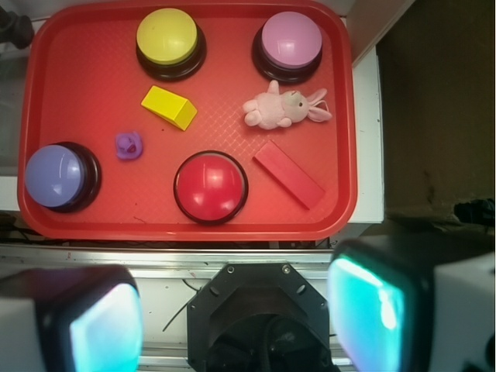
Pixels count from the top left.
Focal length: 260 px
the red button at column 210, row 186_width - 0.084m
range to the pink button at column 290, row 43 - 0.288m
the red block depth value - 0.304m
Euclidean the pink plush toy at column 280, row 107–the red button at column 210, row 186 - 0.126m
